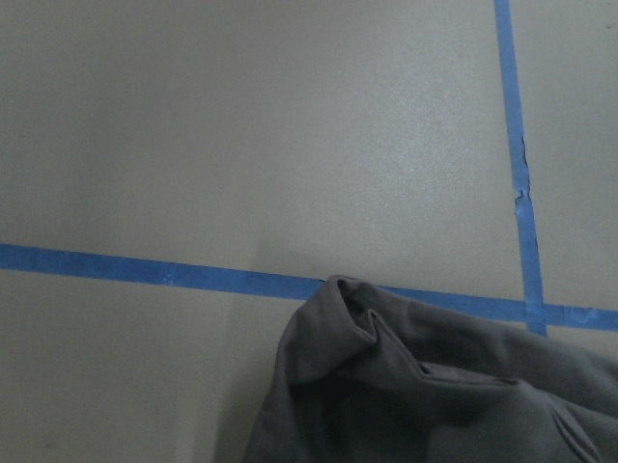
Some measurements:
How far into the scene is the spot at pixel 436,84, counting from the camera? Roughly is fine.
241 mm
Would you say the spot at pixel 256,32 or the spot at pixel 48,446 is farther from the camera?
The spot at pixel 256,32
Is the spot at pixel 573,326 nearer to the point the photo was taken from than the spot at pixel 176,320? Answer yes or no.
No
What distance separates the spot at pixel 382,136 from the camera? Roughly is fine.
225 mm
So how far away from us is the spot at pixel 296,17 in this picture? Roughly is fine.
240 mm
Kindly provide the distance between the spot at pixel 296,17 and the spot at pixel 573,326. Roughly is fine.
208 mm
